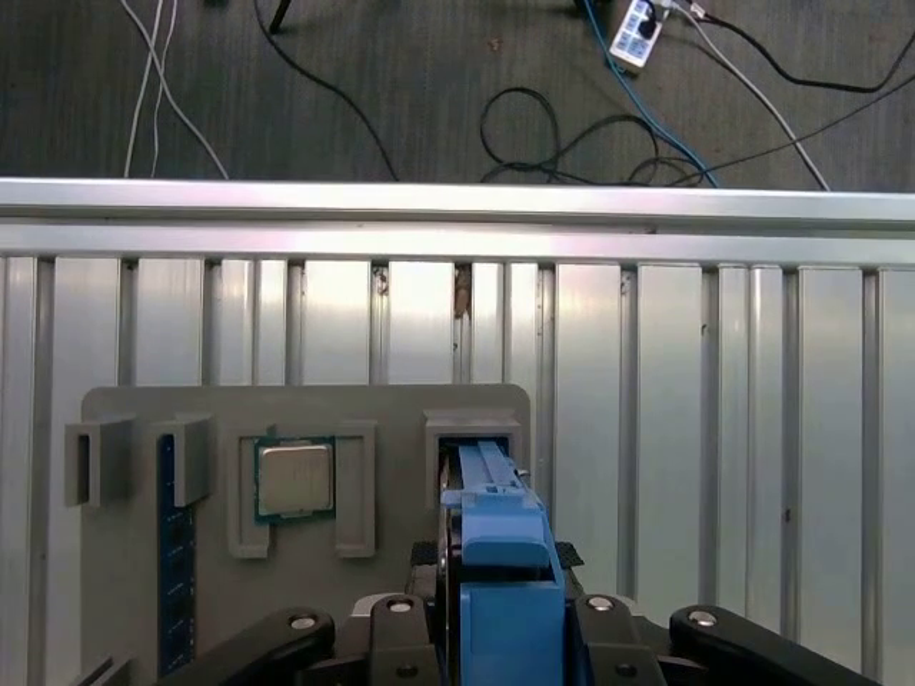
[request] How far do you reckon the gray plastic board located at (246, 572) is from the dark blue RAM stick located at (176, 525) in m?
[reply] The 3D distance between the gray plastic board located at (246, 572) and the dark blue RAM stick located at (176, 525) comes to 0.039 m.
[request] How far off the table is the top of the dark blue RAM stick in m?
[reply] The top of the dark blue RAM stick is 0.032 m above the table.
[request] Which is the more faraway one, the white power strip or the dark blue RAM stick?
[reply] Ranking the white power strip and the dark blue RAM stick by depth, the farther comes out as the white power strip.
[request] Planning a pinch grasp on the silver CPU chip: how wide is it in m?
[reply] The span of the silver CPU chip from edge to edge is 0.032 m.
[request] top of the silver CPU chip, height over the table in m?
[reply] The top of the silver CPU chip is 0.021 m above the table.
